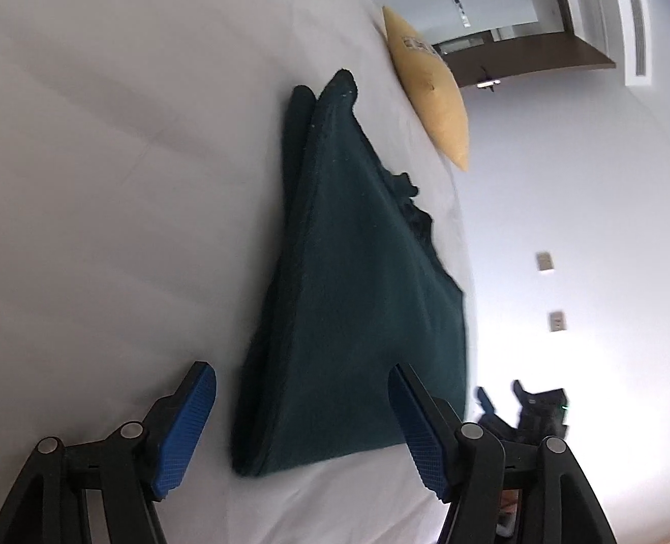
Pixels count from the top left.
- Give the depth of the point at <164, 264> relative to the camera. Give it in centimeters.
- 10.0 cm
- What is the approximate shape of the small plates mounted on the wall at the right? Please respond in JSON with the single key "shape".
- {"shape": "square"}
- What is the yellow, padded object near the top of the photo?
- It is a pillow.
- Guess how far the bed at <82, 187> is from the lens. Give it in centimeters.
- 7.3 cm
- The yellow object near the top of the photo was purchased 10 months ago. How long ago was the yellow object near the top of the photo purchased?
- It was purchased 10 months ago.
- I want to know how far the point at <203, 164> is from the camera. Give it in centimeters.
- 12.0 cm
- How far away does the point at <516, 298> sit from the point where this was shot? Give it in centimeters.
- 165.4 cm
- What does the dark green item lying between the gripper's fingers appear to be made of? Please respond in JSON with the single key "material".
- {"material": "fabric"}
